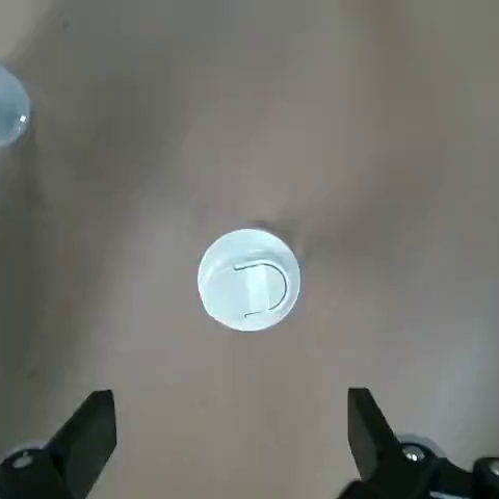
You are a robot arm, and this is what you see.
(1) In image space from the wrist cam, does the gripper go up or down toward the white cap?
A: down
B: up
Solution: B
(2) How far ahead of the fingertips, along the gripper's axis, is the white cap?
A: 5.1 cm
B: 1.2 cm
C: 2.5 cm
D: 10.4 cm
Solution: A
(3) how far sideways is the white cap from the tool tip
Answer in cm.
Solution: 0.5 cm right
